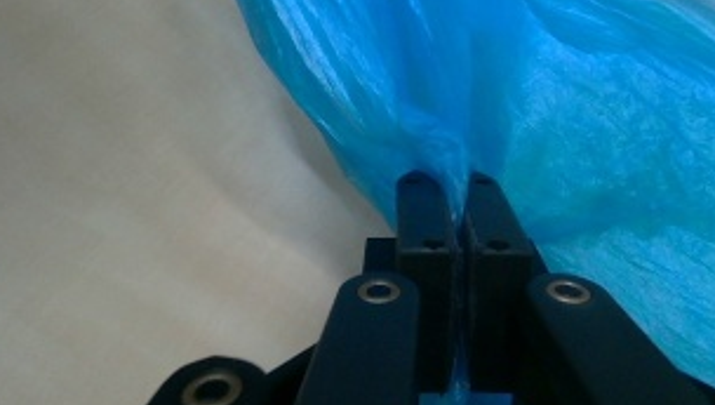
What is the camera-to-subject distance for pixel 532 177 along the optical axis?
0.335 feet

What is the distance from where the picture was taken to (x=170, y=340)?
0.117 m

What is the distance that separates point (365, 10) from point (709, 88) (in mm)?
83

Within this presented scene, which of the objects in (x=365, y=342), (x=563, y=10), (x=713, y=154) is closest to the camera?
(x=365, y=342)

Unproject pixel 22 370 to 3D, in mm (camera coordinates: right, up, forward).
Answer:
(-74, -37, 119)

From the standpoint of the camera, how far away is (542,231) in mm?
97

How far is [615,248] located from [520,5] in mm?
72

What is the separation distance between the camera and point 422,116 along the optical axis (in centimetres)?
11.2

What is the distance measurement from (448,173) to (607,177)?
32 millimetres

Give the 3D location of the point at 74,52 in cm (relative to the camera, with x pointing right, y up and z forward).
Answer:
(-8.7, 4.6, 16.2)

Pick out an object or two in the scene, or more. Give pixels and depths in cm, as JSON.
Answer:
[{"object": "blue bag", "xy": [600, 83], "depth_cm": 11.3}]

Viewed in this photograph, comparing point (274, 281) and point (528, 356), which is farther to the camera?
point (274, 281)

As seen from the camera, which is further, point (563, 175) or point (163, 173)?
point (163, 173)

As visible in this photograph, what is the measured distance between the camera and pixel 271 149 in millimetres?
135

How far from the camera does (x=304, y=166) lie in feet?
0.422

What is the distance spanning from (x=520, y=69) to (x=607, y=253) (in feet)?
0.156

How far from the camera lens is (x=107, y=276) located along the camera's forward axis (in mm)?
126

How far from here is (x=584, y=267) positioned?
9.4cm
